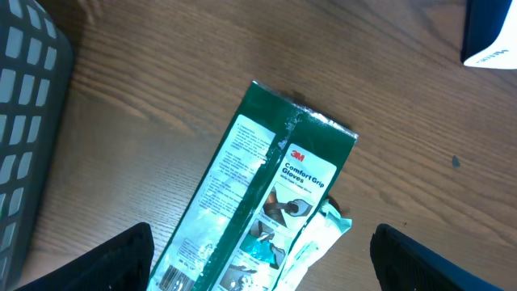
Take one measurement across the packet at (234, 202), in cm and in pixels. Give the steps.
True size ≈ 12.9 cm
Endpoints: (199, 184), (298, 236)
Size in the image = √((298 - 199)² + (236 - 184)²) = 112 px
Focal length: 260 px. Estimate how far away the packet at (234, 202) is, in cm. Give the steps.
Distance from the camera = focal length · true size / size in the image = 260 · 12.9 / 112 = 29.9 cm
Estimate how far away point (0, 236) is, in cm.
24.7
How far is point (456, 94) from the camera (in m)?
0.34
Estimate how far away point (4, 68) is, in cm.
19.9
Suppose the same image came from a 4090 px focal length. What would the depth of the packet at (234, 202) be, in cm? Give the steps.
Distance from the camera = focal length · true size / size in the image = 4090 · 12.9 / 112 = 471.1 cm
